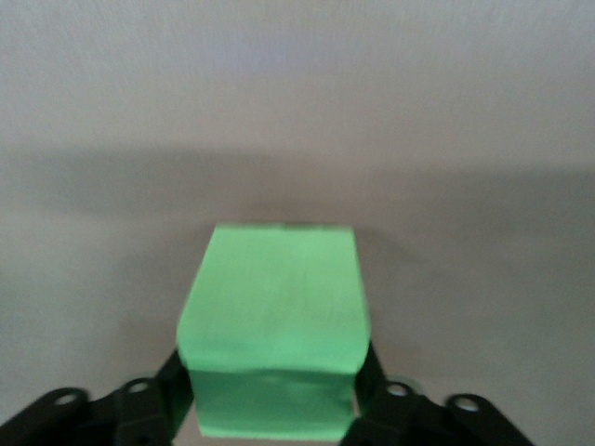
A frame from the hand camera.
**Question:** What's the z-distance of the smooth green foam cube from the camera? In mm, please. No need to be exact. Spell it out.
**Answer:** One hundred nineteen millimetres

